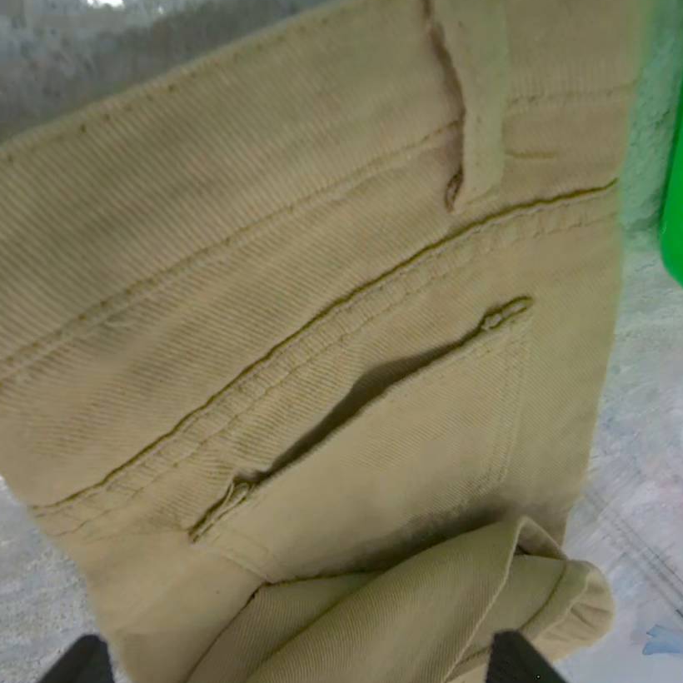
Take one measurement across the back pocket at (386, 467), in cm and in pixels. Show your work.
Actual size: about 11.7 cm
Endpoints: (214, 552), (521, 401)
Size in pixels = sqrt((521 - 214)^2 + (552 - 401)^2) = 342 px
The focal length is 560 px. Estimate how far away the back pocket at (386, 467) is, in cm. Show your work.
Depth = focal length * actual size / size in pixels = 560 * 11.7 / 342 = 19.2 cm
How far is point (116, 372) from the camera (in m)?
0.115
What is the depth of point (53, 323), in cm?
10.2
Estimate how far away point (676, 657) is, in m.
0.801
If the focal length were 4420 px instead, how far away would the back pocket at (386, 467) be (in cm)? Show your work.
Depth = focal length * actual size / size in pixels = 4420 * 11.7 / 342 = 151.2 cm
